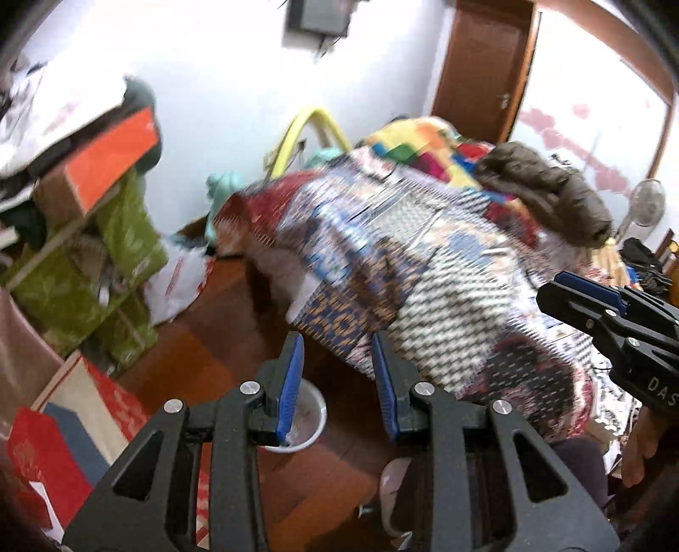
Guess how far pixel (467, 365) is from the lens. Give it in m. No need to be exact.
Around 0.42 metres
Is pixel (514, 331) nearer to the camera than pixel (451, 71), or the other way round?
Pixel (514, 331)
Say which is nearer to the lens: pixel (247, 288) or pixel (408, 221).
Pixel (408, 221)
